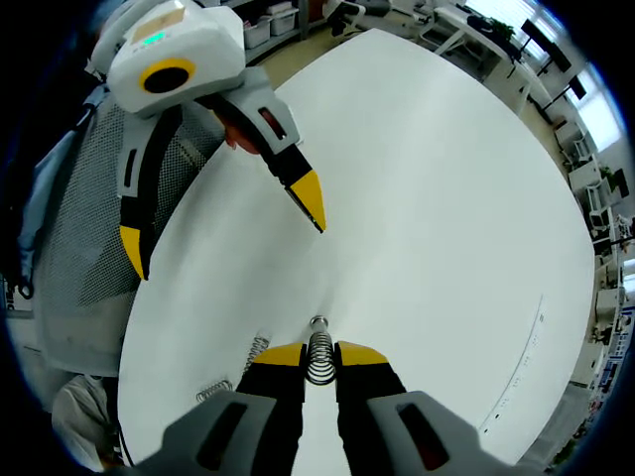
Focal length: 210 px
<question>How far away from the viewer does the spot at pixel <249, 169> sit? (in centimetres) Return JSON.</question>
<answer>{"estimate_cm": 22.2}</answer>
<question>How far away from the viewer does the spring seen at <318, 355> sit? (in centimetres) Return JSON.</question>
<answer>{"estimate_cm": 10.2}</answer>
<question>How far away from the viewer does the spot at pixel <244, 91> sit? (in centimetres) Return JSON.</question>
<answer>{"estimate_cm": 9.8}</answer>
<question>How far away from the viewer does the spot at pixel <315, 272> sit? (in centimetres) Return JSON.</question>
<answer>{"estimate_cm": 20.7}</answer>
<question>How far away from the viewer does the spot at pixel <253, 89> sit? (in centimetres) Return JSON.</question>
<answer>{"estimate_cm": 10.0}</answer>
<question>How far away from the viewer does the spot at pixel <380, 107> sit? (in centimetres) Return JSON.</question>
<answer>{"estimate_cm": 24.6}</answer>
